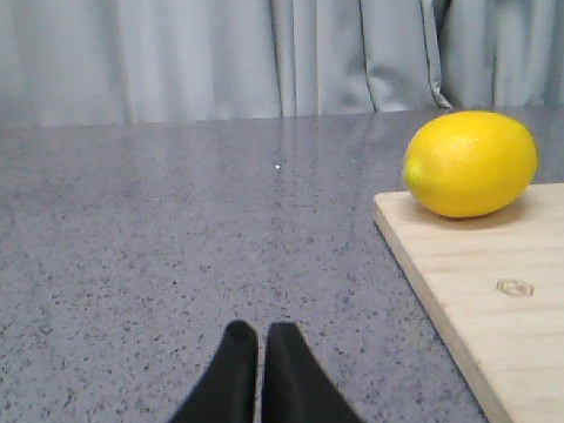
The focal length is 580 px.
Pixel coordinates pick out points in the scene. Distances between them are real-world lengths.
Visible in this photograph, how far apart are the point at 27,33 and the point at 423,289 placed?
57.5cm

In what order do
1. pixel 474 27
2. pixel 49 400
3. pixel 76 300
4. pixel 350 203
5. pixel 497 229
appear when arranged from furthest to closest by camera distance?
pixel 474 27 > pixel 350 203 > pixel 497 229 > pixel 76 300 > pixel 49 400

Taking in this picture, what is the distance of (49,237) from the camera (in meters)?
0.410

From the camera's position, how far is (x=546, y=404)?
21.5 cm

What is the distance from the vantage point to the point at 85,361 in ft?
0.908

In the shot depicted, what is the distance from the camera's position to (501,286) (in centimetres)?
29.3

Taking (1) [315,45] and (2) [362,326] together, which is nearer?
(2) [362,326]

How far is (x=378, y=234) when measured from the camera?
0.397 metres

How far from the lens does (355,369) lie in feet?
0.870

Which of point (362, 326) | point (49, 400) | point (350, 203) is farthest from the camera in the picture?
point (350, 203)

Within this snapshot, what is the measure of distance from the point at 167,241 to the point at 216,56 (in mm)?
368

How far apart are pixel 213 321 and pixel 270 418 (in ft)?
0.693

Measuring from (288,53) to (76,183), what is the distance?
32.2cm

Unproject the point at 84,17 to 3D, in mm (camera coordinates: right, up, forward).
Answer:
(-232, 227, 670)

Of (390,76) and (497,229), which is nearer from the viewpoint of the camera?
(497,229)

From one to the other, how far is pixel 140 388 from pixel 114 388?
0.012 metres

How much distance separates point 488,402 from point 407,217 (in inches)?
6.32

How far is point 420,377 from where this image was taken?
0.259 meters

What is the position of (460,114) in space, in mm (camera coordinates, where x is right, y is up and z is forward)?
(111, 61, 366)

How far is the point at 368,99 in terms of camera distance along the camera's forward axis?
74.0 cm

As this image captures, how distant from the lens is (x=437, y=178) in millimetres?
342

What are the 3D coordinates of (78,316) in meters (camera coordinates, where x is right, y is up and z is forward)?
(-0.110, -0.057, 0.313)

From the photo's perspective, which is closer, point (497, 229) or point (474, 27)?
point (497, 229)
